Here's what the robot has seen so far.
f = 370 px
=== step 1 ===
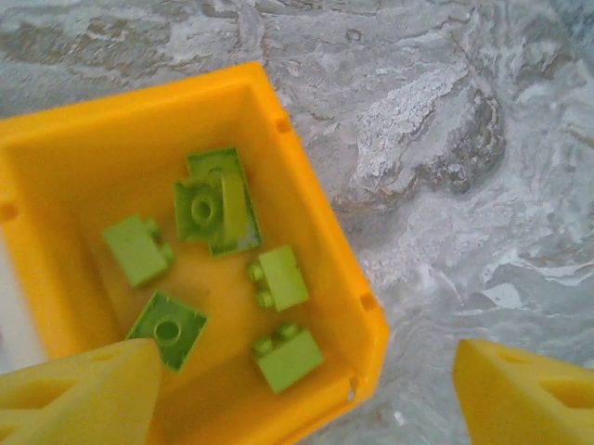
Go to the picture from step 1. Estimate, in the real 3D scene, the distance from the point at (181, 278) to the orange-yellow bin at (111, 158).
7.6 cm

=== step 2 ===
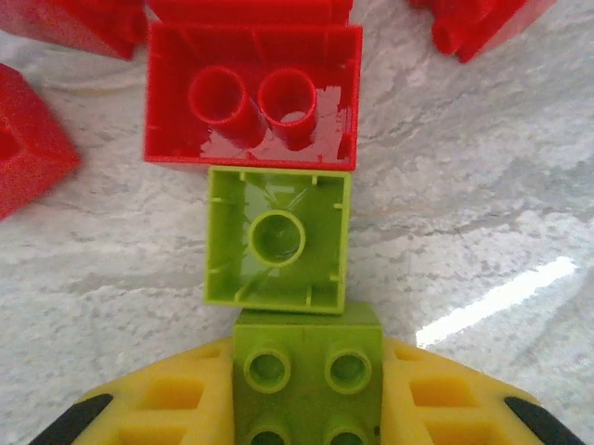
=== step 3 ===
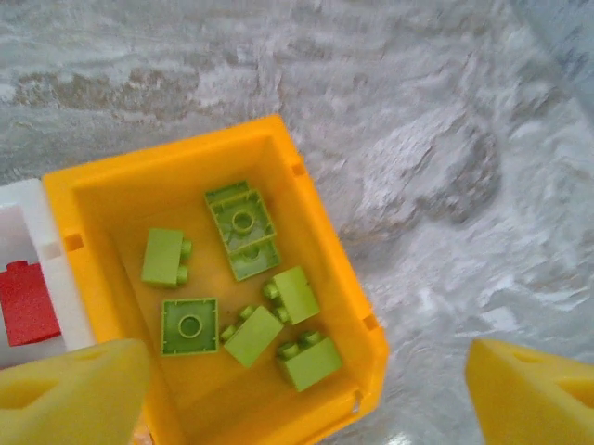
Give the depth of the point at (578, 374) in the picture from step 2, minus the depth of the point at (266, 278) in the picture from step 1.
-9.3 cm

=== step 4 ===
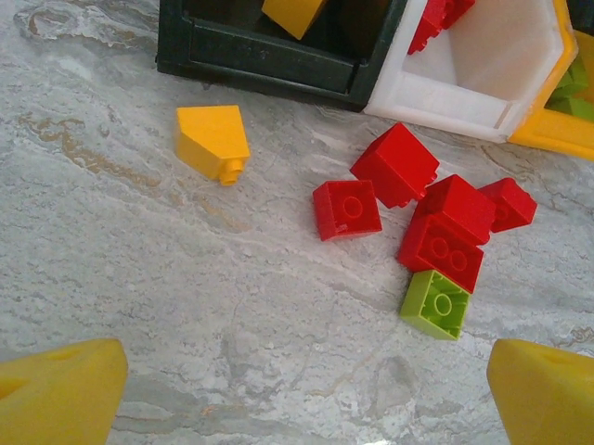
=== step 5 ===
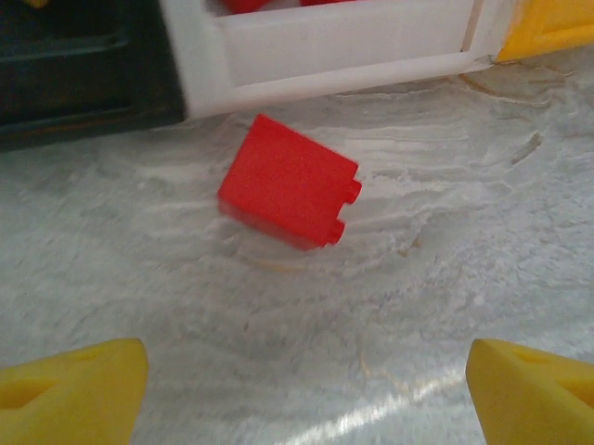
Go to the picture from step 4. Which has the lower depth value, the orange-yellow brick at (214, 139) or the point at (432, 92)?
the orange-yellow brick at (214, 139)

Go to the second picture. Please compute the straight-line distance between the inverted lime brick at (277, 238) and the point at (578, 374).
9.2 cm

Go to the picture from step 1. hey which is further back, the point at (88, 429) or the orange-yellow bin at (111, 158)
the orange-yellow bin at (111, 158)

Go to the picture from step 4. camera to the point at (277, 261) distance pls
20.9 cm

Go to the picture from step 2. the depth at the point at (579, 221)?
9.9 cm

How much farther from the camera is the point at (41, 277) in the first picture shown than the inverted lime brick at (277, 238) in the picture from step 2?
3.2 cm

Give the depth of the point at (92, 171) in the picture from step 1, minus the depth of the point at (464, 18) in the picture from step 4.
-12.0 cm

